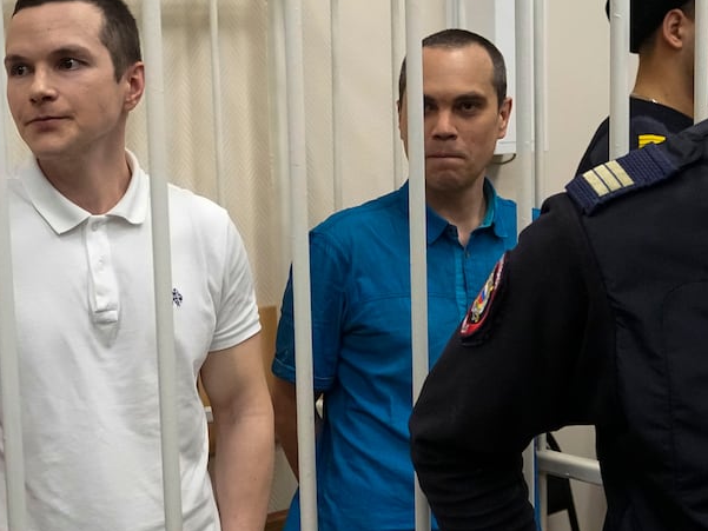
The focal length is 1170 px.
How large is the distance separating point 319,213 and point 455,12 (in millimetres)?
622

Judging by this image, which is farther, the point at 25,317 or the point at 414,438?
the point at 25,317

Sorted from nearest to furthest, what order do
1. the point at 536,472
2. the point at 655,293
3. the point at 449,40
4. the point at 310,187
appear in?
1. the point at 655,293
2. the point at 536,472
3. the point at 449,40
4. the point at 310,187

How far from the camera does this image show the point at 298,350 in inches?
48.2

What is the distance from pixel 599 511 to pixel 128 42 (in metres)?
2.27

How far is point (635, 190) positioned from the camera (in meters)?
1.17

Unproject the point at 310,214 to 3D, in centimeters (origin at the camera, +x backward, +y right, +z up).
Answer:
(-316, -12, 13)

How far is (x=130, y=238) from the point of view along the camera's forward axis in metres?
1.66

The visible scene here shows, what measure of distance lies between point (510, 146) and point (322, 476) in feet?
4.54

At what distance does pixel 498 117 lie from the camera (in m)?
2.29

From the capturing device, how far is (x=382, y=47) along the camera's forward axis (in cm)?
314

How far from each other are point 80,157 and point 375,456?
794mm

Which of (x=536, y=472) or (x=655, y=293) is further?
(x=536, y=472)

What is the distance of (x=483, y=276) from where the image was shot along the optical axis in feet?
7.35

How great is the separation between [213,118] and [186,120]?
0.07m

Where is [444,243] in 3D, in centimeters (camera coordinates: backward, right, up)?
(-218, 16, 4)

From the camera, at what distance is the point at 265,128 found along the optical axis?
9.70ft

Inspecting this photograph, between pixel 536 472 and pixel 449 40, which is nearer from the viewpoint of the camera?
pixel 536 472

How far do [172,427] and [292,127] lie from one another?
1.04ft

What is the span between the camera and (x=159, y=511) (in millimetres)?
1637

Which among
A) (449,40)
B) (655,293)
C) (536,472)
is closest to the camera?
(655,293)

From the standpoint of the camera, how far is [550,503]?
112 inches

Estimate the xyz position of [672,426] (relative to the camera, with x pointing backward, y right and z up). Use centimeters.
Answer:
(-112, 28, -15)
